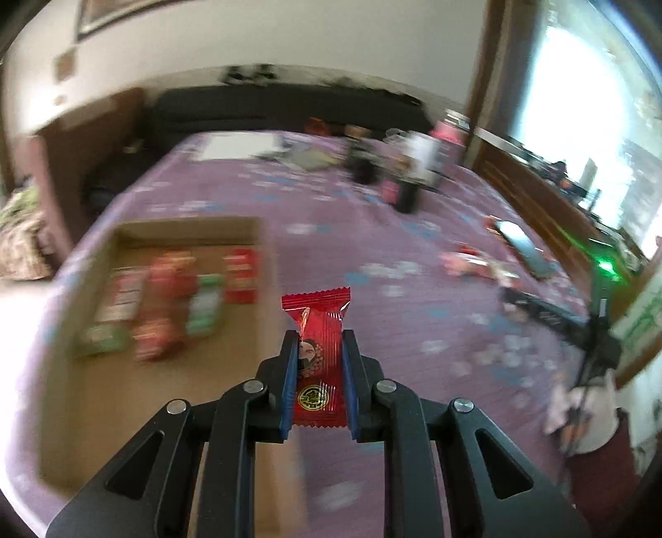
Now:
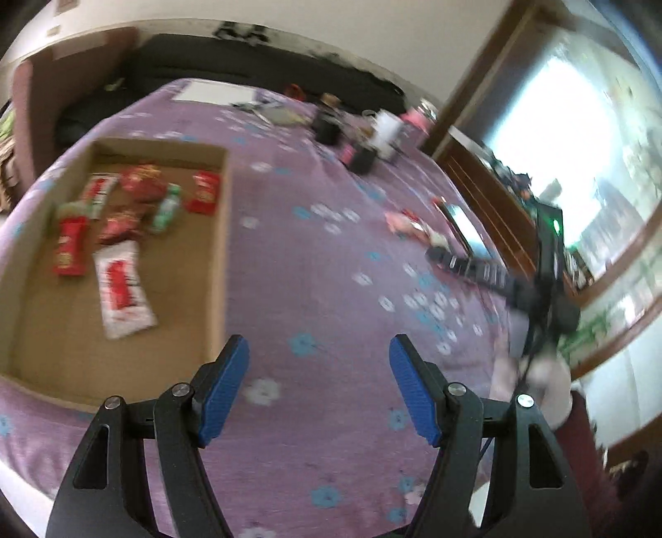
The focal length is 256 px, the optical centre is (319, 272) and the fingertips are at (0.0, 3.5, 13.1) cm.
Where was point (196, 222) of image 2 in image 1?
[239, 316]
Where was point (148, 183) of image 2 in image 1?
[178, 276]
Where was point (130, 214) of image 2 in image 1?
[164, 321]
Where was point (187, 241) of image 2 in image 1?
[233, 341]
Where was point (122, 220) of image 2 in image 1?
[156, 330]
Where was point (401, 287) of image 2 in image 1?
[472, 342]
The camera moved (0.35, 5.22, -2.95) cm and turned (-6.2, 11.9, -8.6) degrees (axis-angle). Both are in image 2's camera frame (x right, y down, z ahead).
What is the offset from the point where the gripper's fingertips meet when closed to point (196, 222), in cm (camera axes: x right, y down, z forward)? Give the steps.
Same point in image 1: (239, 316)
Lens distortion: too large to triangulate
Estimated depth ≈ 23.5 cm
Right of the camera ≈ -12.4 cm
Down from the camera ≈ -5.0 cm
Offset = (right, down, depth) - fingertips = (-12.4, -5.0, 23.5) - (0.0, 3.5, 13.1) = (-12.4, -8.5, 10.4) cm
Between the fingers? no
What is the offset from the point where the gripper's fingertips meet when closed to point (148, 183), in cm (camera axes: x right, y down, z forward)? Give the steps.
Same point in image 1: (178, 276)
Lens distortion: too large to triangulate
Estimated depth ≈ 21.6 cm
Right of the camera ≈ -18.1 cm
Down from the camera ≈ -9.4 cm
Offset = (right, down, depth) - fingertips = (-18.1, -9.4, 21.6) - (0.0, 3.5, 13.1) = (-18.1, -12.9, 8.5) cm
Between the fingers? no
